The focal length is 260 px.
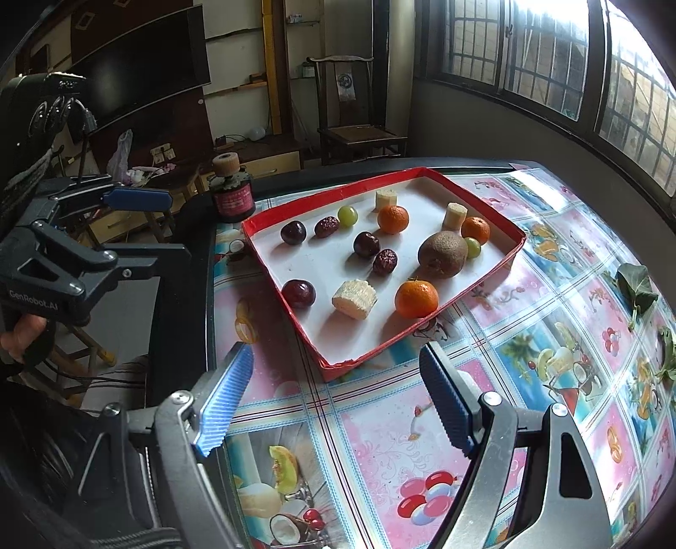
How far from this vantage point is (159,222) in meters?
1.369

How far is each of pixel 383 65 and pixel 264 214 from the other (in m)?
1.757

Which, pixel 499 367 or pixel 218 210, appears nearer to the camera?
pixel 499 367

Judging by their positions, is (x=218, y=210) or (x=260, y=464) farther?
(x=218, y=210)

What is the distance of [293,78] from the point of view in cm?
146.6

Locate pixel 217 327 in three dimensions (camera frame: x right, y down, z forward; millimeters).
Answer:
(-108, 45, 219)

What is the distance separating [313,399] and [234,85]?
210.3cm

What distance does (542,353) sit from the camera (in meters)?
0.187

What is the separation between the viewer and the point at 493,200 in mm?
371

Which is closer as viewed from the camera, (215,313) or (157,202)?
(157,202)

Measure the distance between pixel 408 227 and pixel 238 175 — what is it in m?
0.234

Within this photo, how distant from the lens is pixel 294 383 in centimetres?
18.5

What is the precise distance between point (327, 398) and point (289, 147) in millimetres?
1820

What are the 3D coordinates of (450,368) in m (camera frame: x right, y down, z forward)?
(0.046, 0.036, 0.092)

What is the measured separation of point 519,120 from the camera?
0.967 meters

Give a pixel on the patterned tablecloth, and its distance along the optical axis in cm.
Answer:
(394, 443), 15.3 cm

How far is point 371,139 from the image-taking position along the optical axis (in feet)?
4.255

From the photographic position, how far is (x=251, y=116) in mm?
1660

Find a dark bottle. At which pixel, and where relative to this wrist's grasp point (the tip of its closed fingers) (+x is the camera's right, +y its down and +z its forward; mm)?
(231, 197), offset (-132, -140, 172)
